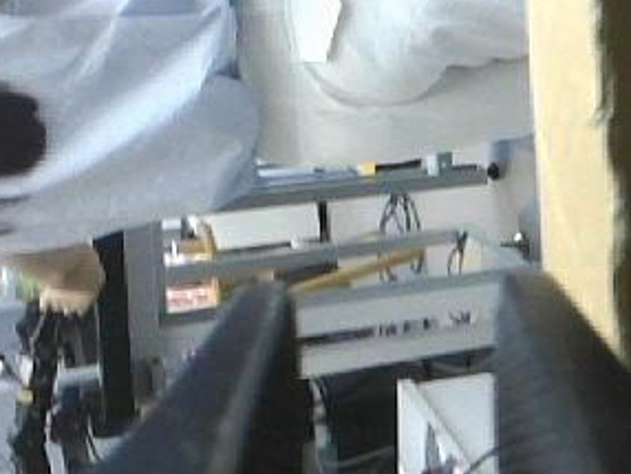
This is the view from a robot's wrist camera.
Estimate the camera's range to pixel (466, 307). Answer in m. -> 2.16m.
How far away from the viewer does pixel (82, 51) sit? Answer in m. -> 0.99m.
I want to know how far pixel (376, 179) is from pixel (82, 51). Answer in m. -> 2.39m.
